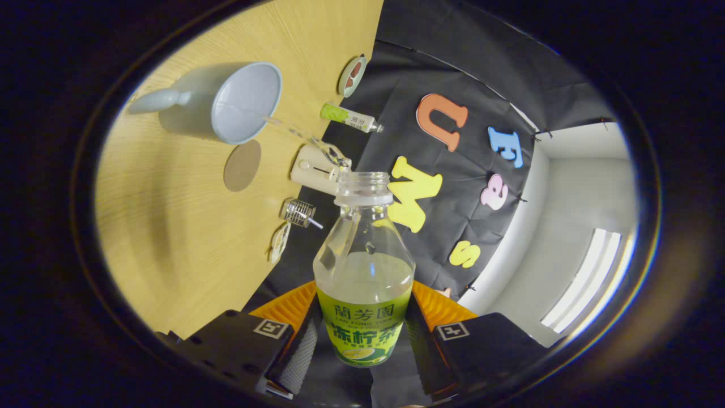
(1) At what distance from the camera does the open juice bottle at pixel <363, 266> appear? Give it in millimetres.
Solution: Roughly 88 millimetres from the viewpoint.
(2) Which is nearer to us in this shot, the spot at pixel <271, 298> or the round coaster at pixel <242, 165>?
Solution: The round coaster at pixel <242, 165> is nearer.
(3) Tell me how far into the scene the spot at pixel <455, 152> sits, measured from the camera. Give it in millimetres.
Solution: Roughly 841 millimetres.
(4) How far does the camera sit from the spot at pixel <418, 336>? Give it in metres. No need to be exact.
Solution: That's 0.07 metres.
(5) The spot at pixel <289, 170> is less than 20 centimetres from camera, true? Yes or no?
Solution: No.
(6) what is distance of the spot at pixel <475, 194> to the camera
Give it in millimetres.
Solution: Close to 920 millimetres.
